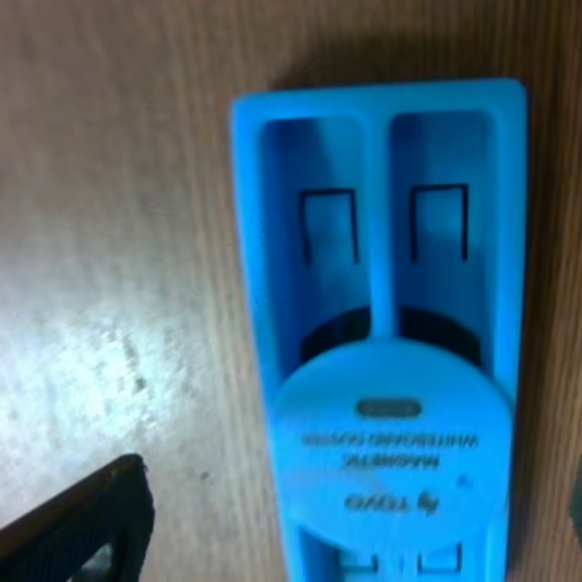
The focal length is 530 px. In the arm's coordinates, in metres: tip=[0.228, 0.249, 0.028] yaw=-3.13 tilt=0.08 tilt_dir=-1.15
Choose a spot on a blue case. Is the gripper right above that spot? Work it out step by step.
Blue case: pixel (379, 168)
Spot straight below the gripper: (367, 436)
Gap right in the image ≈ 0.002 m
Gap up in the image ≈ 0.053 m
Image right, in the arm's axes = (cos(yaw), sin(yaw)) = (cos(-3.13), sin(-3.13)) = (-1.000, -0.012)
Image up, in the arm's axes = (-sin(yaw), cos(yaw)) = (0.012, -1.000)
Move = gap right * image right + gap up * image up = 0.002 * (-1.000, -0.012) + 0.053 * (0.012, -1.000) = (-0.001, -0.053) m
New position = tip + move = (0.228, 0.249) + (-0.001, -0.053) = (0.227, 0.196) m
Length of the move = sqrt((-0.001)^2 + (-0.053)^2) = 0.053 m
Lined up (within 0.02 m)? 0.053 >= 0.02, so no
